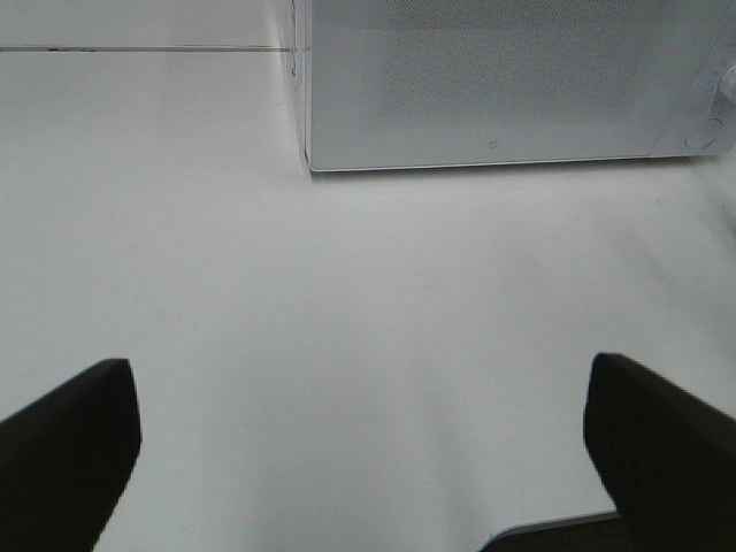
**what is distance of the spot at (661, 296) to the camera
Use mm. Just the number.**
450

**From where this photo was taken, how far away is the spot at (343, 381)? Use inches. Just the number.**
15.2

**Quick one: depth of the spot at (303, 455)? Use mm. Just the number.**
351

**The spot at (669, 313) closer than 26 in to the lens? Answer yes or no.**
Yes

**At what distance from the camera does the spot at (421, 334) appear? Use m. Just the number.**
0.414

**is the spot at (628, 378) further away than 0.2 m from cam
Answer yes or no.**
No

